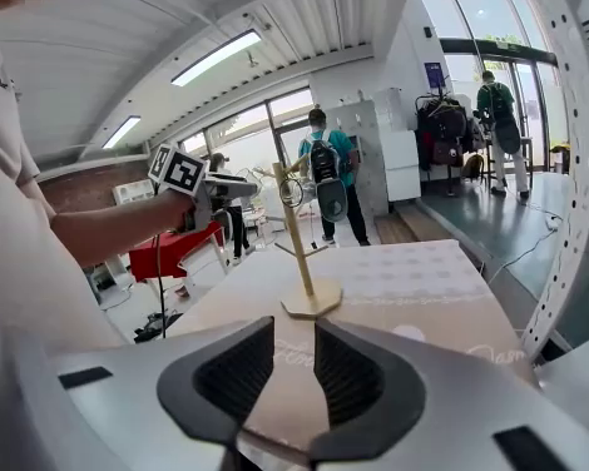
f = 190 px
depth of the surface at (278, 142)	3.6 m
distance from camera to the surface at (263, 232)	3.7 m
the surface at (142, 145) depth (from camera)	3.9 m
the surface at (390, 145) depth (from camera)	2.5 m
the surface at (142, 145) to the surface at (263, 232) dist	4.1 m
